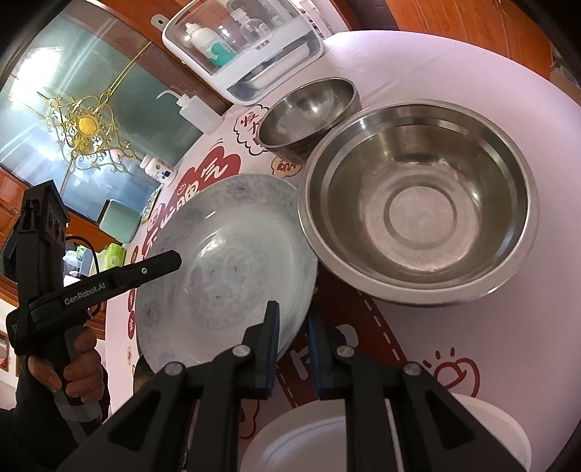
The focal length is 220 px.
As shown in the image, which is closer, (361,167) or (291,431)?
(291,431)

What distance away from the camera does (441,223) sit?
0.132 meters

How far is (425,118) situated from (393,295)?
13.5cm

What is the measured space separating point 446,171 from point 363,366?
0.155 m

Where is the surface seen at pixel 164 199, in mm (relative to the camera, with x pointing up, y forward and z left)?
(127, 483, 319)

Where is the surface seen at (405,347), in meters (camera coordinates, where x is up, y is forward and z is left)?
(-0.062, 0.119, -0.073)

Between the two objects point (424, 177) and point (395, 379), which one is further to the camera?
point (424, 177)

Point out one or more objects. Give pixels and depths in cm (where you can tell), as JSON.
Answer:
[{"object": "white plate", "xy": [309, 443]}, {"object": "smaller bowl", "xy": [309, 113], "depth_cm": 20.5}]

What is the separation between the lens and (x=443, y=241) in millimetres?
127

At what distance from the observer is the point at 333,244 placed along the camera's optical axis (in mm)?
115

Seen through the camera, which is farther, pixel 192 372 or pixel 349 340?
pixel 349 340

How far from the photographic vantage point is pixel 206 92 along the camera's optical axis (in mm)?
473

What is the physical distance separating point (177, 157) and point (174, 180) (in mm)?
137

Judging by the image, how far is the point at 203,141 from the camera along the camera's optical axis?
1.600ft

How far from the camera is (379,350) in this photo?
0.127 metres

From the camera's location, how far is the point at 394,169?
0.157 metres

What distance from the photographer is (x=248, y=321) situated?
0.493 feet

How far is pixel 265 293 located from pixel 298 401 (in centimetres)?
8.9
